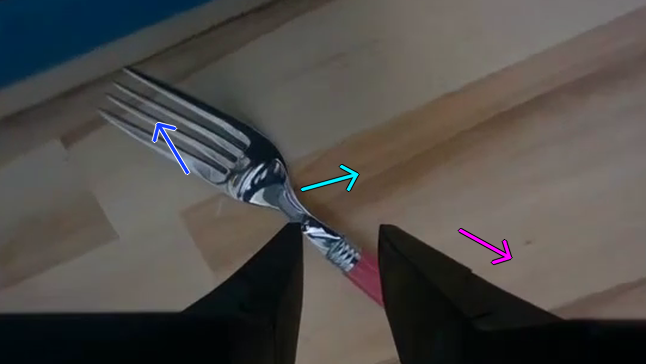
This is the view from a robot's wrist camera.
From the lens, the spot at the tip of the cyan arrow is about 14 centimeters away.
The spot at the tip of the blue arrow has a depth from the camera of 14 centimeters.
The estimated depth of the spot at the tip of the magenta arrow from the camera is 15 centimeters.
